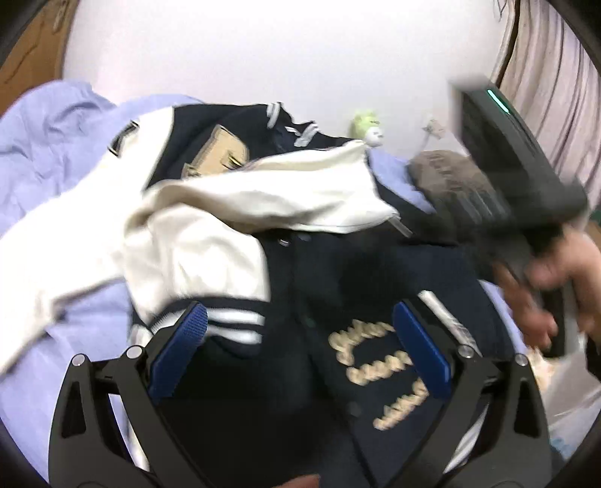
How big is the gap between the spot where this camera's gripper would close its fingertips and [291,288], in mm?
121

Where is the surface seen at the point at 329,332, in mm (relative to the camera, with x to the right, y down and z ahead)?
(32, 95, 232)

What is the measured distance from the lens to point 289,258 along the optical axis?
0.276 m

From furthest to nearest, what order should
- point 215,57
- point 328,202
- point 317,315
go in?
point 215,57 > point 328,202 > point 317,315

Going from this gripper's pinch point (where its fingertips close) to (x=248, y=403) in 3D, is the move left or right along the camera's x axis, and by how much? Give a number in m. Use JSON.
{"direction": "left", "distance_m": 0.037}

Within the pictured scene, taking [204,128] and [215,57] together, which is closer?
[204,128]

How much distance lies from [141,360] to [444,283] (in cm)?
36.7

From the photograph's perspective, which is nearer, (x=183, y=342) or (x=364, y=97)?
(x=183, y=342)

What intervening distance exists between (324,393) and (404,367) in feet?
0.323

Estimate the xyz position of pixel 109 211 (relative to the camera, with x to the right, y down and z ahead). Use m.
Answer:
(-0.238, -0.040, 0.218)

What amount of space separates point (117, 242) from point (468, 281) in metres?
0.483

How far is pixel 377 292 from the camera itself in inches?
11.06

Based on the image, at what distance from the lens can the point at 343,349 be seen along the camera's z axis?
0.217 meters

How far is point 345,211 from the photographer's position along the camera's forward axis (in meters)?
0.305

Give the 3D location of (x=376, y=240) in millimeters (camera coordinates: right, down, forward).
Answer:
(124, -4, 356)

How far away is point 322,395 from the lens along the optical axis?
0.546ft

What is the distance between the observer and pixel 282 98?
2.414ft

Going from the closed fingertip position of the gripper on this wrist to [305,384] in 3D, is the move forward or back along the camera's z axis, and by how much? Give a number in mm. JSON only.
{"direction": "forward", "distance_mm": 39}

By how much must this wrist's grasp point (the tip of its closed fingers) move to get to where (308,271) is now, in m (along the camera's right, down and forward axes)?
(0.011, -0.002, 0.143)

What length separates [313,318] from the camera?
0.238 m

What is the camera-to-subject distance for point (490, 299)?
0.270m

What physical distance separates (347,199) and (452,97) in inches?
43.93

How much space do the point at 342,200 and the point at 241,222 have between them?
0.138m

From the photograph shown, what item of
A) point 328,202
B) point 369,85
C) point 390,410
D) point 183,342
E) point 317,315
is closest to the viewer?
point 183,342

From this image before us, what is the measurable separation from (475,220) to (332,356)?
0.503m

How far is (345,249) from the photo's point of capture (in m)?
0.318

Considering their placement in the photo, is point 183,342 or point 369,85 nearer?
point 183,342
